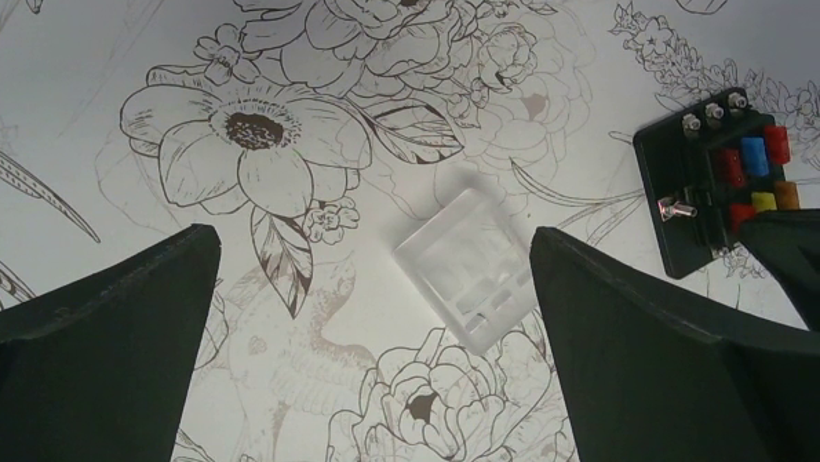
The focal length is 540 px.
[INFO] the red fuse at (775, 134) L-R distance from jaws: 8.0 inches to the right
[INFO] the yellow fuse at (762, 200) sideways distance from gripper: 7.7 inches to the right
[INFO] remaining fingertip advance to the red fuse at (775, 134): 4.0 inches
